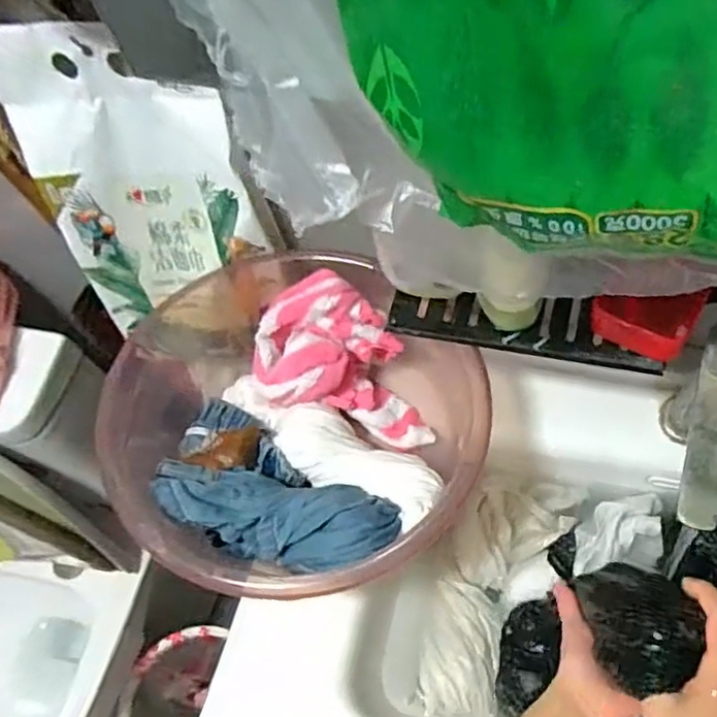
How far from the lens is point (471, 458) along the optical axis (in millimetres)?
555

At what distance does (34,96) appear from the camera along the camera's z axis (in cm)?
60.7

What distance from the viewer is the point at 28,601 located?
1244 mm

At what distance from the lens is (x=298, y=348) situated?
0.665 m

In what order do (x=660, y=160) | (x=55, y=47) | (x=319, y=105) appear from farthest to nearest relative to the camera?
(x=55, y=47), (x=319, y=105), (x=660, y=160)

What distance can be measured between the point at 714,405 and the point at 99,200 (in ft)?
1.870

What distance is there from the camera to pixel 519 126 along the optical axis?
302 mm

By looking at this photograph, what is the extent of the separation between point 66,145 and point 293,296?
210 mm

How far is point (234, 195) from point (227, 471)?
0.248 metres

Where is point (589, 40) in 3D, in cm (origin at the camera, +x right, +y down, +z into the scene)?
(9.3, -12.1, 26.1)

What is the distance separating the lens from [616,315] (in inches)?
21.43

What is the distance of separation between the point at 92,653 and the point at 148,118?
819 mm

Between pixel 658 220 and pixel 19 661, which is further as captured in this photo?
pixel 19 661

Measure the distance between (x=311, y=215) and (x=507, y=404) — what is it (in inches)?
15.53

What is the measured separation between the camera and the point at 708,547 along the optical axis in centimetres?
61.7

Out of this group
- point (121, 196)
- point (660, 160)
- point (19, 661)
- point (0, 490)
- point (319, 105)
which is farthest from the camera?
point (19, 661)

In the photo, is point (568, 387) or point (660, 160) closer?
point (660, 160)

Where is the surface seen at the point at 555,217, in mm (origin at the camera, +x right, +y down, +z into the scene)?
(104, -70, 332)

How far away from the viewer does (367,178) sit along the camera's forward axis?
40.8cm

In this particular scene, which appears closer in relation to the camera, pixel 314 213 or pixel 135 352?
pixel 314 213

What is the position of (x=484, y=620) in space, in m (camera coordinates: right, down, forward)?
(0.132, 0.272, 0.621)

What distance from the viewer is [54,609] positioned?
1.267 metres

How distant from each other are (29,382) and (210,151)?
1.410 feet
